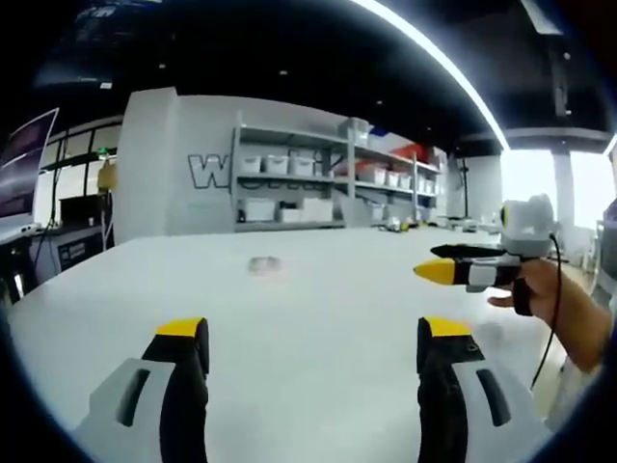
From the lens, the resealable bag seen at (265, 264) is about 0.45m away.
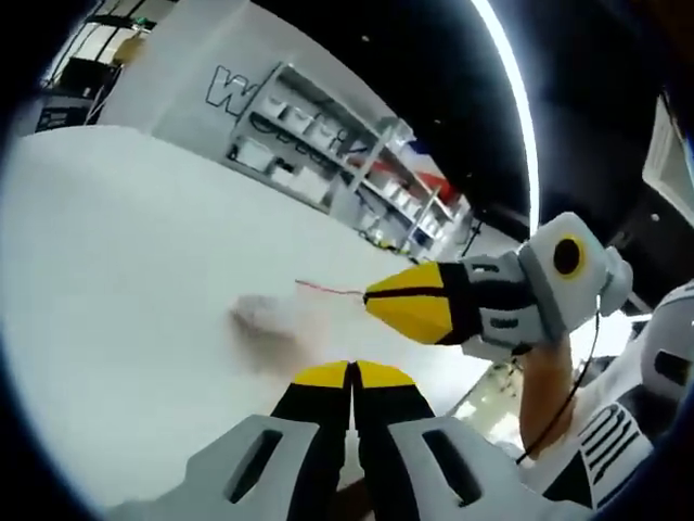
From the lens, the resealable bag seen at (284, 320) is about 0.20m away.
